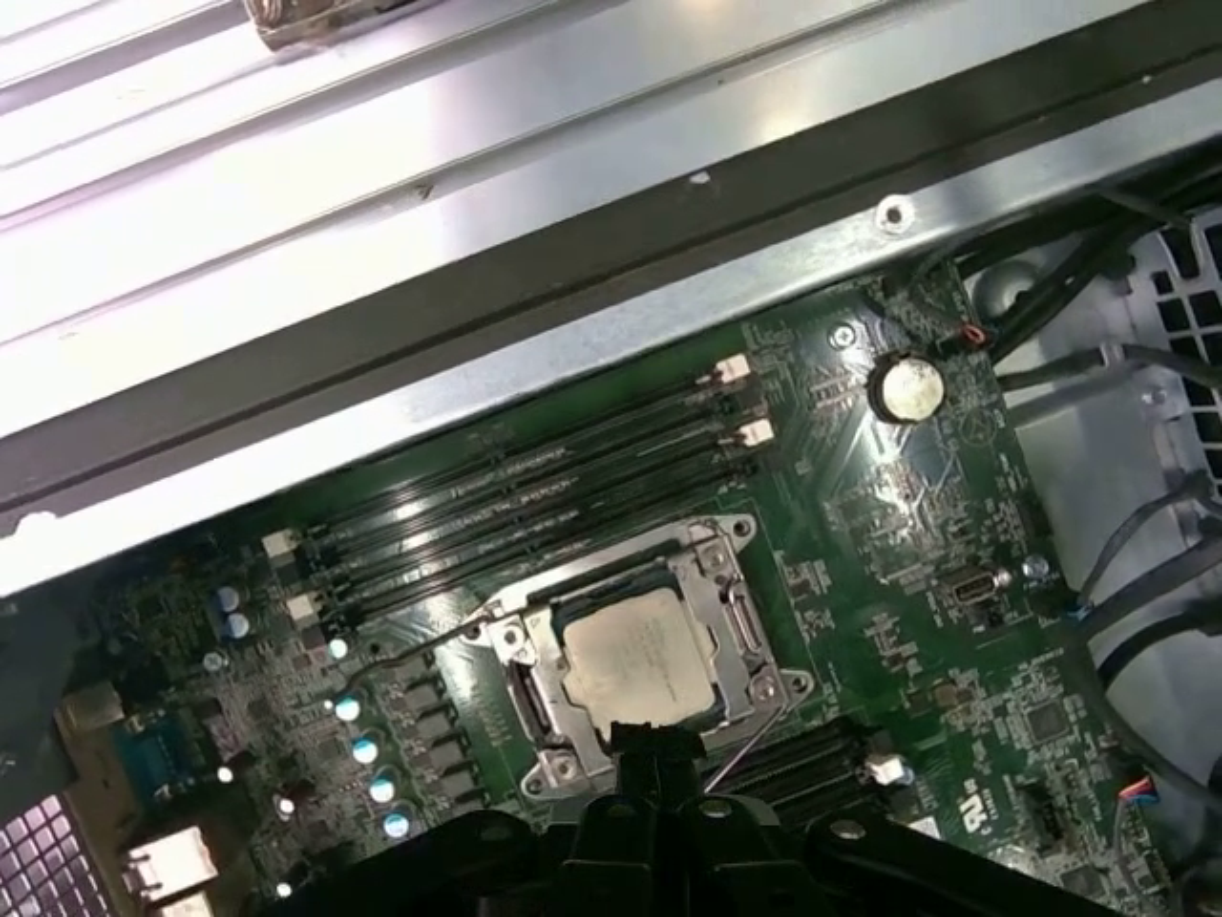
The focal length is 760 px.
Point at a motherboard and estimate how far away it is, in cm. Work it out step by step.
Position in the image: (766, 535)
Opposite edges: (212, 863), (1058, 574)
Size in the image = sqrt((1058 - 212)^2 + (863 - 574)^2) = 894 px
True size: about 28.6 cm
Depth = focal length * true size / size in the image = 760 * 28.6 / 894 = 24.3 cm
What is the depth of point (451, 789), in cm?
24.8
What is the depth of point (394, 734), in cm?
25.1
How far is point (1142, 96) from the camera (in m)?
0.10
